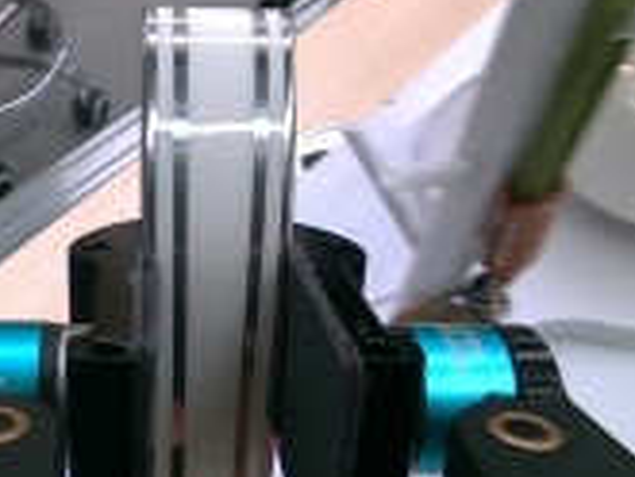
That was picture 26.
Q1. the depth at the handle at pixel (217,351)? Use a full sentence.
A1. From the lens, the handle at pixel (217,351) is about 3.4 inches away.

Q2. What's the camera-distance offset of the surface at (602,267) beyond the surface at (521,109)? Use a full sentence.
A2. The offset in depth of the surface at (602,267) relative to the surface at (521,109) is 6.5 inches.

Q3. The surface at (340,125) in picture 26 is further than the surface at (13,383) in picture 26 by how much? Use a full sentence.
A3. How much farther the surface at (340,125) in picture 26 is than the surface at (13,383) in picture 26 from the camera: 15.7 inches.

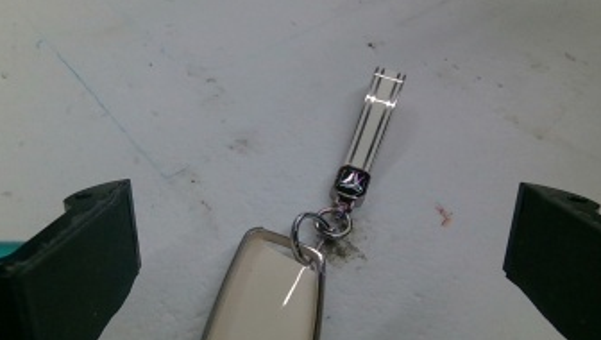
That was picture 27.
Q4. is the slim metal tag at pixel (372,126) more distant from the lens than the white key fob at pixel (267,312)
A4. yes

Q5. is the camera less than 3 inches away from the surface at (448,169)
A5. no

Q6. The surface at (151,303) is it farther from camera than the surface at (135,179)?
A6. no

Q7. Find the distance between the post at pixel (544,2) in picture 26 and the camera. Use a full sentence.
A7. The distance from the camera to the post at pixel (544,2) in picture 26 comes out to 8.2 inches.

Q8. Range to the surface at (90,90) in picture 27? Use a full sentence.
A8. Relative to the camera, the surface at (90,90) in picture 27 sits at a depth of 8.6 inches.

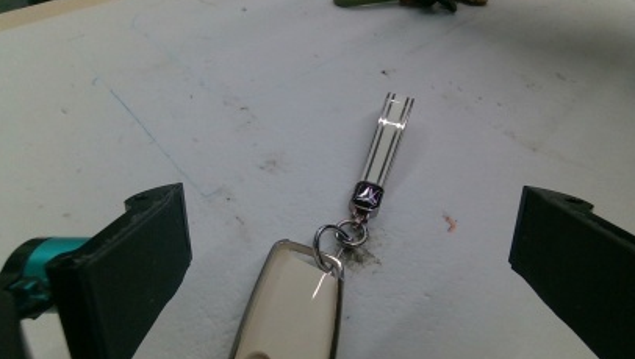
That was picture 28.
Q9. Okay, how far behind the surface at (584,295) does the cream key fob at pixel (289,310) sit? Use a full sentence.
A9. The depth of the cream key fob at pixel (289,310) exceeds that of the surface at (584,295) by 2.7 inches.

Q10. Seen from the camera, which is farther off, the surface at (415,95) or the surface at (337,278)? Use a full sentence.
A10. Comparing how far the surface at (415,95) and the surface at (337,278) are from the camera, the farther is the surface at (415,95).

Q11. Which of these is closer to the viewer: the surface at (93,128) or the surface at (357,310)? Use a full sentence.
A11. Comparing the surface at (93,128) and the surface at (357,310), the smaller distance from the camera belongs to the surface at (357,310).

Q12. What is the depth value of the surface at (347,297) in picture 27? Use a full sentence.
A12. The surface at (347,297) in picture 27 appears at a camera distance of 6.3 inches.

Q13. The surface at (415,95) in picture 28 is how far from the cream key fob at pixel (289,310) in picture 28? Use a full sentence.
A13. The segment joining the cream key fob at pixel (289,310) in picture 28 and the surface at (415,95) in picture 28 has a length of 7.2 inches.

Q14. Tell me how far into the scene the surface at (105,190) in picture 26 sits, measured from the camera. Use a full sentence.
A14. The image puts the surface at (105,190) in picture 26 at a depth of 17.0 inches.

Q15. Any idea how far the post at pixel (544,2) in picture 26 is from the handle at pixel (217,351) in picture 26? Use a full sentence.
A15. The post at pixel (544,2) in picture 26 and the handle at pixel (217,351) in picture 26 sit about 6.0 inches from each other.

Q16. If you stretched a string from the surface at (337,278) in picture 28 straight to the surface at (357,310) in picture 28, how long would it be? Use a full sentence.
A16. Measured in 3D, the distance from the surface at (337,278) in picture 28 to the surface at (357,310) in picture 28 is 0.7 inches.

